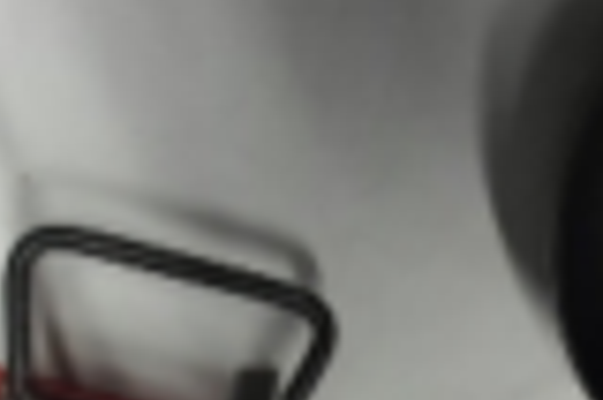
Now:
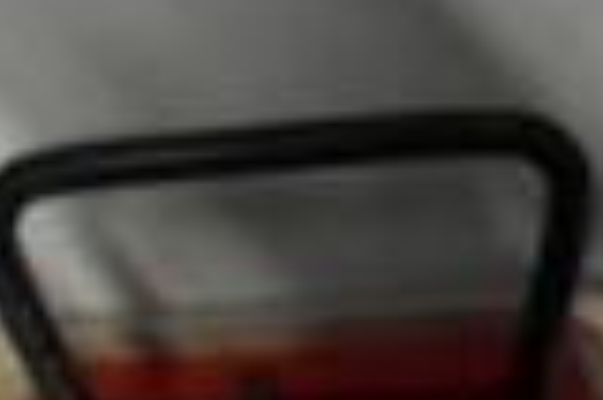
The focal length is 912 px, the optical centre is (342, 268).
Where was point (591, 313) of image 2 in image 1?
out of view
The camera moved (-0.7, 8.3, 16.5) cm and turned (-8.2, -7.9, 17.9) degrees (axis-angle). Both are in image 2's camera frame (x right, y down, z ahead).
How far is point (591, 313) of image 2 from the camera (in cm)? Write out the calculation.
In image 1: out of view, so can't triangulate
Depth by eye ≈ 20.8 cm
